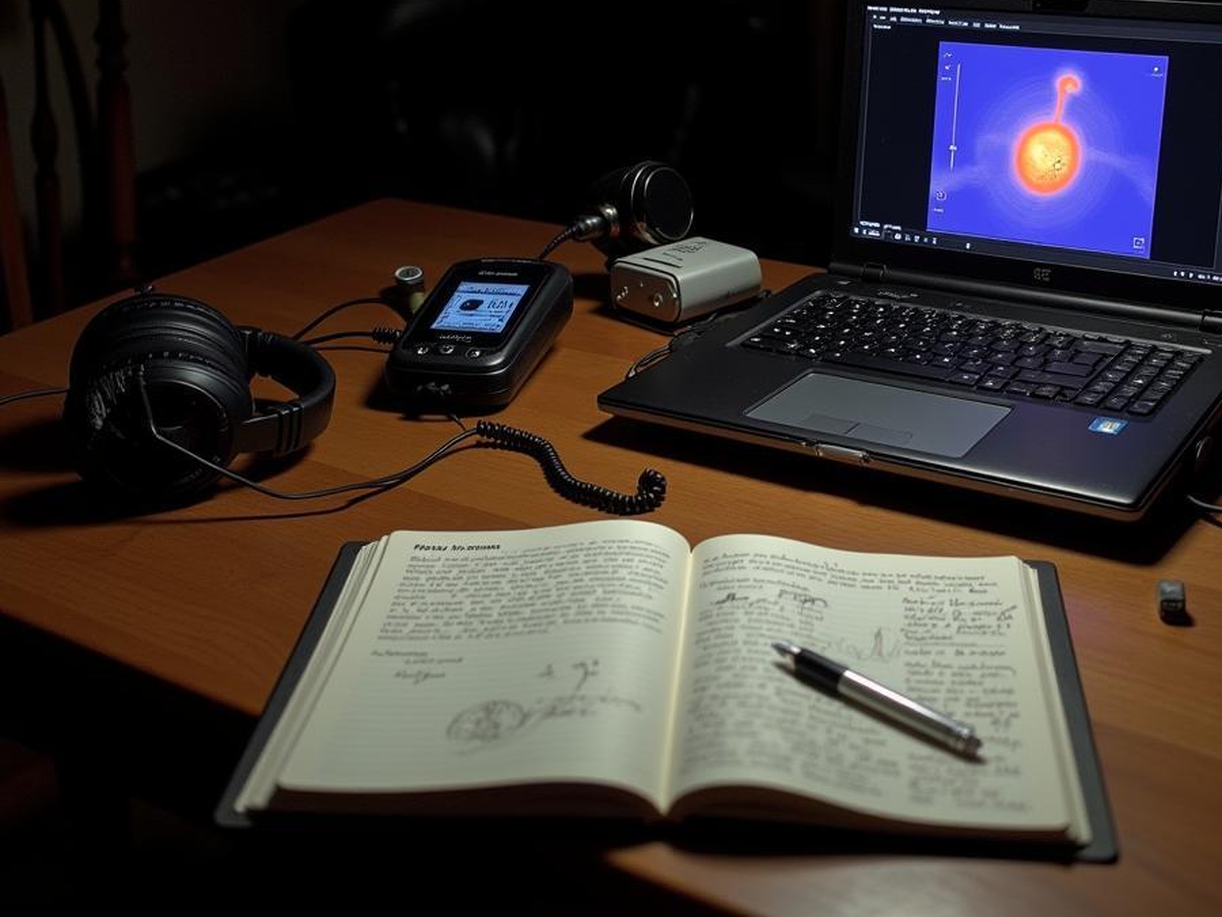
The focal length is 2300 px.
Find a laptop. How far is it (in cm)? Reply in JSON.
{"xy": [1021, 249], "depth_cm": 153.8}
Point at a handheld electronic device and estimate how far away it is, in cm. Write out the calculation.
Location: (479, 333)
Edge pixels: (399, 397), (565, 268)
Apparent span = sqrt((565 - 399)^2 + (397 - 268)^2) = 210 px
Physical span: about 13.6 cm
Distance from the camera = focal length * physical span / apparent span = 2300 * 13.6 / 210 = 149.0 cm
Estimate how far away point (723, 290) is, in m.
1.623
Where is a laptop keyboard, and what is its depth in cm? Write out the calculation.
Location: (979, 351)
Edge pixels: (746, 338), (1179, 379)
Apparent span = sqrt((1179 - 746)^2 + (379 - 338)^2) = 435 px
Physical span: about 27.6 cm
Distance from the camera = focal length * physical span / apparent span = 2300 * 27.6 / 435 = 145.9 cm
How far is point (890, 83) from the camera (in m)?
1.574
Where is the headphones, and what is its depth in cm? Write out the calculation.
Location: (182, 398)
Edge pixels: (63, 409), (336, 383)
Apparent span = sqrt((336 - 63)^2 + (409 - 383)^2) = 274 px
Physical span: about 15.8 cm
Distance from the camera = focal length * physical span / apparent span = 2300 * 15.8 / 274 = 132.6 cm
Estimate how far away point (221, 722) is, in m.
1.148
